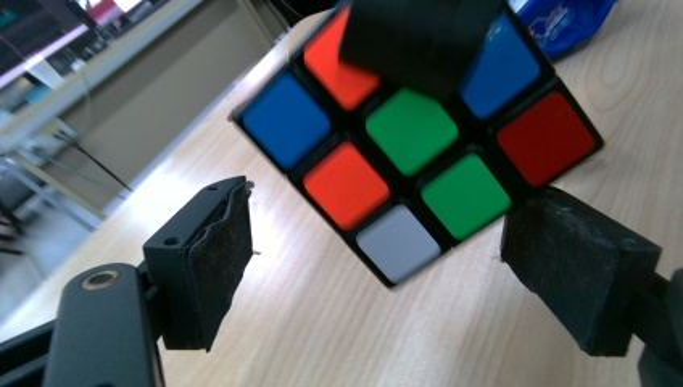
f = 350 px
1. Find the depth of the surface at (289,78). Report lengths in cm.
7.0
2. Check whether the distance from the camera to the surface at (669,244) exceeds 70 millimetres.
yep
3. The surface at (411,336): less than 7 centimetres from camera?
nope
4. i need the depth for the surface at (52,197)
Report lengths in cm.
135.1
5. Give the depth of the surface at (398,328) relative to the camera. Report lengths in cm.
16.6
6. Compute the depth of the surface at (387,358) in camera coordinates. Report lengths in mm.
159
